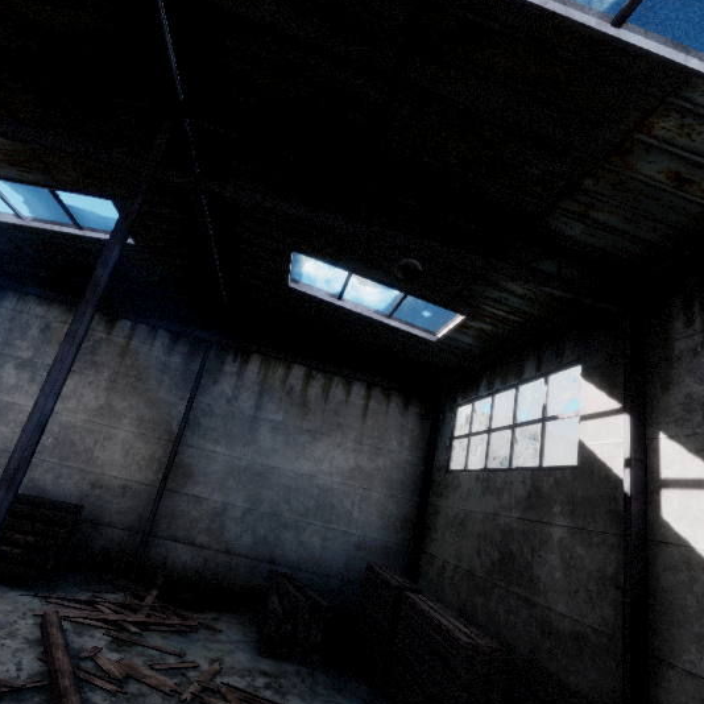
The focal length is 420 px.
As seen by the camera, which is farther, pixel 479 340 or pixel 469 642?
pixel 479 340

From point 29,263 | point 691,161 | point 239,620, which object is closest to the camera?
point 691,161

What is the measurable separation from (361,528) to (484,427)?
22884 millimetres

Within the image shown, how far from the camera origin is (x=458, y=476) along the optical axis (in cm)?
1192

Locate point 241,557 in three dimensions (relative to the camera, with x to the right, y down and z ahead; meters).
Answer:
(-3.24, 5.98, 12.11)

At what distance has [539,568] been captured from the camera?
7815 mm

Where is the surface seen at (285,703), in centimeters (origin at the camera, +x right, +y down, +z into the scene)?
(-115, 599, 713)

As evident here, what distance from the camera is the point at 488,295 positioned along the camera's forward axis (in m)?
9.12

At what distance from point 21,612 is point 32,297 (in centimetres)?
939

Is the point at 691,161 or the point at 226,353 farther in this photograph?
the point at 226,353

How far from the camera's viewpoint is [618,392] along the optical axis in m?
7.13

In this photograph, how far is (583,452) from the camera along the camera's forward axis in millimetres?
7538

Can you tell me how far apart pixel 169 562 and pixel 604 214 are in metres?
13.0

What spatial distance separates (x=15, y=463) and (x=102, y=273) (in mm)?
2520

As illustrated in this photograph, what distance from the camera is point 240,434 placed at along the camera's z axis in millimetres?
13060

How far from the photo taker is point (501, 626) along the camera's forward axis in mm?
8409

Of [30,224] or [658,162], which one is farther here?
[30,224]

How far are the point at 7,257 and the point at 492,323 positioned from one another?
14.5 m

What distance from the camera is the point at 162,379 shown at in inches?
514

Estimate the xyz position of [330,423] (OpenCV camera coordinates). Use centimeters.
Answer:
(-75, 235, 1373)

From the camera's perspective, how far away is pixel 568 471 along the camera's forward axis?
776 centimetres

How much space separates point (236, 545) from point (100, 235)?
373 inches

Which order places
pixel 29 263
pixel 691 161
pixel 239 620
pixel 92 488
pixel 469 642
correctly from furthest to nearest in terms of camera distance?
pixel 29 263 → pixel 92 488 → pixel 239 620 → pixel 469 642 → pixel 691 161
